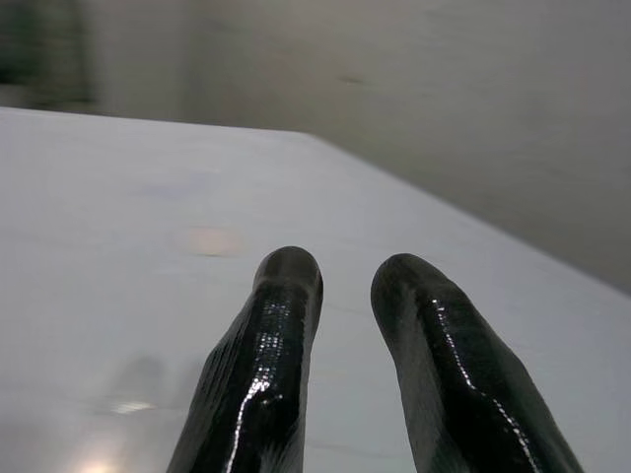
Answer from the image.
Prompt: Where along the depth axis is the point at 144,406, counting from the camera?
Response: Approx. 17.3 centimetres.

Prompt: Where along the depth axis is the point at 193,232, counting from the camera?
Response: Approx. 32.9 centimetres.

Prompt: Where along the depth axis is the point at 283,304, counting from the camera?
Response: Approx. 7.1 centimetres.

